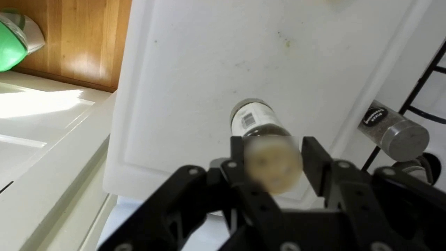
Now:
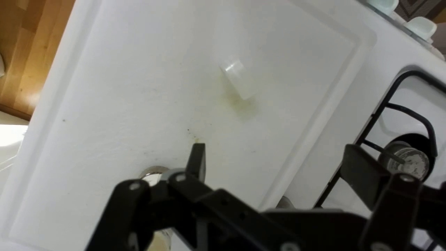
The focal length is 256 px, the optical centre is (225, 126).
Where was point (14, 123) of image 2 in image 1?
[66, 89]
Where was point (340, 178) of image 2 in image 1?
[433, 71]
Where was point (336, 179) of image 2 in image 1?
[429, 73]
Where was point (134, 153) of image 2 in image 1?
[226, 67]
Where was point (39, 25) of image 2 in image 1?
out of view
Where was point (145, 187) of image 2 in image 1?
on the gripper
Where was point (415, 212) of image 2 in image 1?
on the gripper
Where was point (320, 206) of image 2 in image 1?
[409, 105]
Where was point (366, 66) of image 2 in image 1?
out of view
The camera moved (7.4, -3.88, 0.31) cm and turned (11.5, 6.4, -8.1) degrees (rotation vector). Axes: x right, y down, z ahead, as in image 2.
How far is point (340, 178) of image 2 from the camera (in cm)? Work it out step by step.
Same point in image 1: (433, 71)
Lens distortion: small
With the camera's turn undone = (433, 71) rotated by (-11.5, -6.4, 8.1) degrees = (389, 150)
Disparity in x = 389 − 340 = 49 px
Pixels from centre = 389 − 225 = 164 px
Depth = (focal length × move right − pixels from centre × move ahead) ÷ disparity = (256 × 7.4 − 164 × 0.31) ÷ 49 = (1894.4 − 50.84) ÷ 49 = 1843.56 ÷ 49 = 37.6 cm
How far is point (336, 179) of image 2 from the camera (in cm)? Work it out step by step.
Same point in image 1: (429, 73)
Lens distortion: small
With the camera's turn undone = (429, 73) rotated by (-11.5, -6.4, 8.1) degrees = (386, 152)
Disparity in x = 386 − 336 = 50 px
Pixels from centre = 386 − 225 = 161 px
Depth = (focal length × move right − pixels from centre × move ahead) ÷ disparity = (256 × 7.4 − 161 × 0.31) ÷ 50 = (1894.4 − 49.91) ÷ 50 = 1844.49 ÷ 50 = 36.9 cm
